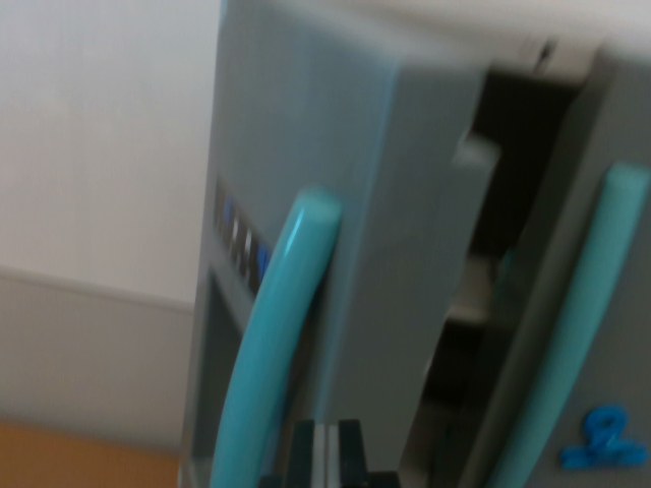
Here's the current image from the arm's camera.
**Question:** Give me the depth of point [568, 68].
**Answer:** 31.2 centimetres

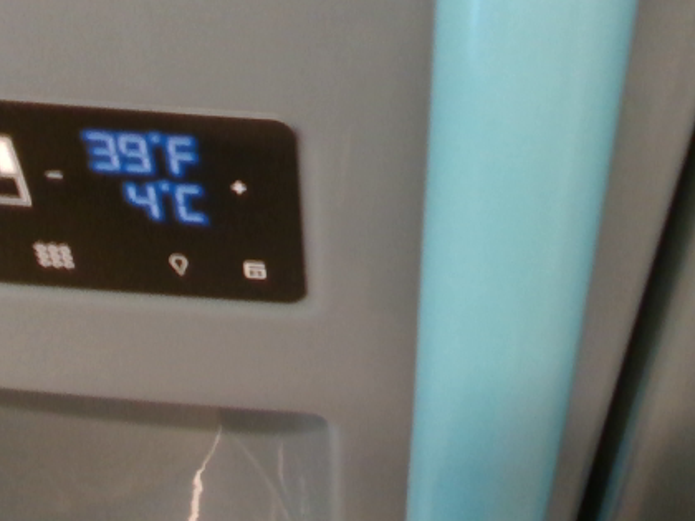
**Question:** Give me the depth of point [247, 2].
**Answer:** 13.4 centimetres

